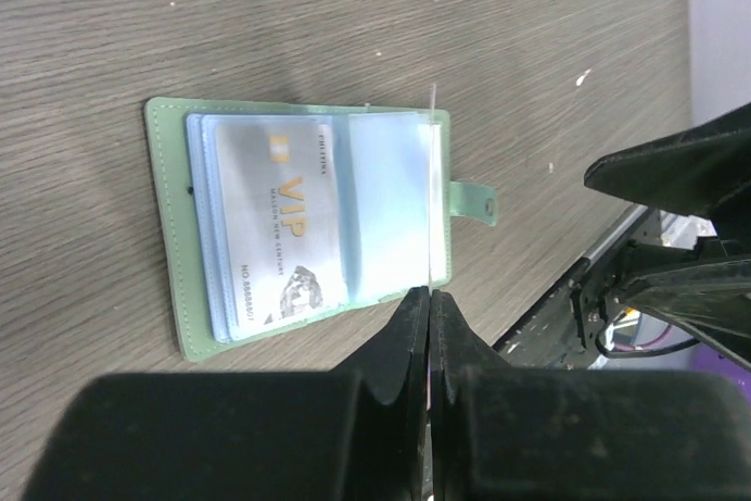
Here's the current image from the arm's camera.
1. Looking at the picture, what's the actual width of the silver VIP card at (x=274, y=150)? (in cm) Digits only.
5.2
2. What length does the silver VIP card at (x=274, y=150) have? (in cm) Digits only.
9.1
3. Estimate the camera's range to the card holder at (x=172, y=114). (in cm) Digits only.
17.8
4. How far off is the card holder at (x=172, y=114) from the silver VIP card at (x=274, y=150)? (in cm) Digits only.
4.0
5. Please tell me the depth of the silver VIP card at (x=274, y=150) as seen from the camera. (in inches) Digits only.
7.8
